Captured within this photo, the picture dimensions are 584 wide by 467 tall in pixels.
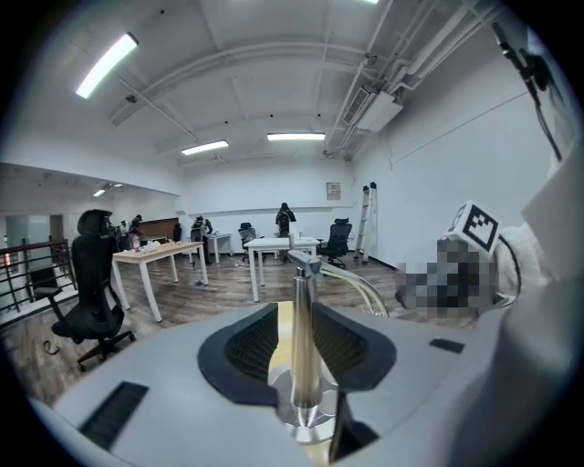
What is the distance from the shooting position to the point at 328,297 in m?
1.79

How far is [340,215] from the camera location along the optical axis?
420.5 cm

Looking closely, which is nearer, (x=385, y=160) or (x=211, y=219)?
(x=385, y=160)

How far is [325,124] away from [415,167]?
7.476 ft

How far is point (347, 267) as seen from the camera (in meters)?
2.92

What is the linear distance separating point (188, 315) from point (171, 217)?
4764 mm

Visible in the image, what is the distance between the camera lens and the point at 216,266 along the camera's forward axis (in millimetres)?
3132

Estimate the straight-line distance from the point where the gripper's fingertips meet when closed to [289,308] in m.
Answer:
0.40

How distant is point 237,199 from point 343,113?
372.4cm

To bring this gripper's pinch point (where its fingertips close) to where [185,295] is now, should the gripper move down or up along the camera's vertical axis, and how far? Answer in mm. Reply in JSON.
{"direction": "down", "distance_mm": 882}

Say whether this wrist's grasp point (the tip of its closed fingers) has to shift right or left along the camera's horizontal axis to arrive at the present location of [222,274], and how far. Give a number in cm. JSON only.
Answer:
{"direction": "left", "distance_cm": 153.6}

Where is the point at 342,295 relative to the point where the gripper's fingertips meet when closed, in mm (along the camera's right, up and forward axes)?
(679, -824, 1682)

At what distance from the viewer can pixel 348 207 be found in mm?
4187

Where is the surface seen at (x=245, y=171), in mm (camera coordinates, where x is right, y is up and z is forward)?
(-1555, 2046, 4090)

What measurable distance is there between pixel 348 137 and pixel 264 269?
3.77m

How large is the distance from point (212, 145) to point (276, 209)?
247.5cm

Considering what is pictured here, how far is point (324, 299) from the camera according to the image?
1.74 meters

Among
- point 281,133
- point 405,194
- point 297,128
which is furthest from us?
point 297,128

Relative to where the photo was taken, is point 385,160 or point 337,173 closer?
point 385,160

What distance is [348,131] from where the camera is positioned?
2680mm

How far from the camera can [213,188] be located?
4.11m

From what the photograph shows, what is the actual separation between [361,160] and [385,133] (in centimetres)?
117.0

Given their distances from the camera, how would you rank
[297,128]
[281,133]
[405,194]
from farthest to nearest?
[297,128] → [281,133] → [405,194]

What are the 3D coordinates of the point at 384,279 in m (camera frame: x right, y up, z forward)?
(1.622, -0.817, 2.143)

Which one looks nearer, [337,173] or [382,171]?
[382,171]

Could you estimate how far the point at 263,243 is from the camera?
67.91 inches

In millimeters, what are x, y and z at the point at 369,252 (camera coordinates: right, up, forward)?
(2041, -494, 3459)
